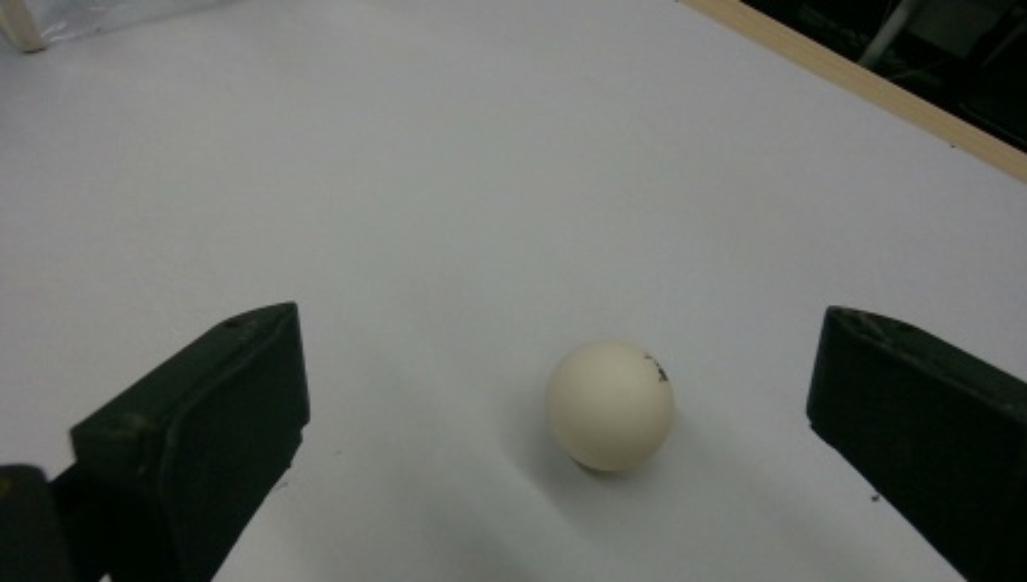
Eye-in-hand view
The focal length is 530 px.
Grasp planning: width of the white ball? I need it in inches.
Answer: 1.4 inches.
What's the distance from my viewpoint to the white ball? I need it in inches.
Answer: 6.0 inches.
